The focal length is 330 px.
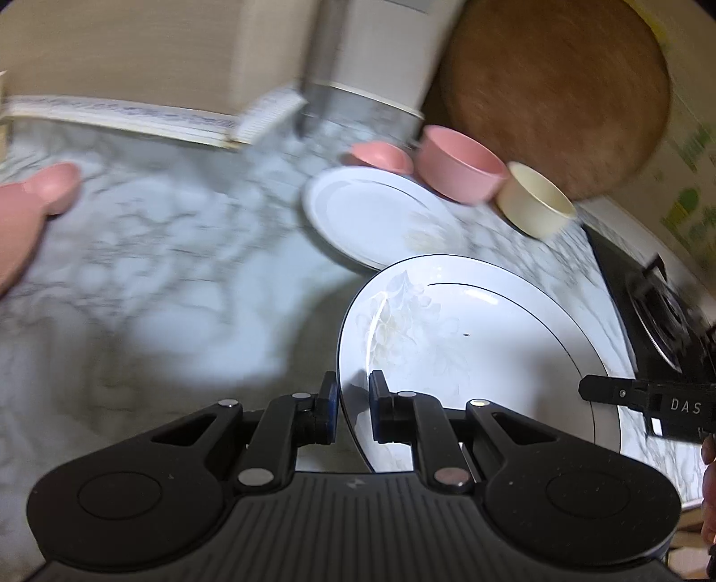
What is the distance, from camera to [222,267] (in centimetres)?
23.2

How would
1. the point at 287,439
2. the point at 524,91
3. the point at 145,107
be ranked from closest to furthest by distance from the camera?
the point at 287,439, the point at 145,107, the point at 524,91

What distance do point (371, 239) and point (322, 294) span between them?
81 mm

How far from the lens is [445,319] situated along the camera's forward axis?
8.32 inches

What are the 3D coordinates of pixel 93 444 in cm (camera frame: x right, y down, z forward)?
(-14.5, 8.2, 13.1)

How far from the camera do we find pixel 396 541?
43 millimetres

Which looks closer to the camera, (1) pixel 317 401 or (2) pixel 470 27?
(1) pixel 317 401

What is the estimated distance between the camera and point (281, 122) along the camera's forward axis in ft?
1.020

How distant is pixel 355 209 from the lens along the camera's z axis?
1.037 ft

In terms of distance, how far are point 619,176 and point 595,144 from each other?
83mm

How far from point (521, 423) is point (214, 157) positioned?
0.918ft

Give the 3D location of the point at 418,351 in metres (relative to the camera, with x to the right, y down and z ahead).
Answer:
(0.039, 0.032, 0.197)

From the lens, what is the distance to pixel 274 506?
2.00 inches

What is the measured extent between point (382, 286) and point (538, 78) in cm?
38.7

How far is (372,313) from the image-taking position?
178 mm

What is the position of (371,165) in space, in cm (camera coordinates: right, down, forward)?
(1.9, -14.3, 34.4)

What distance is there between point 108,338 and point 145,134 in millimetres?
186

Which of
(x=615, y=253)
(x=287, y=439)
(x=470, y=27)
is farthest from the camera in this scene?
(x=615, y=253)

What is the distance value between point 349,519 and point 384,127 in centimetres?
47.9

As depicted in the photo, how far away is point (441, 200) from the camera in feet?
1.249

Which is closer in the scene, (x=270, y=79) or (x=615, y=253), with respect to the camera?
(x=270, y=79)

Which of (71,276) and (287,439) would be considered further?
(71,276)

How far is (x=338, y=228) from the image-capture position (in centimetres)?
29.1
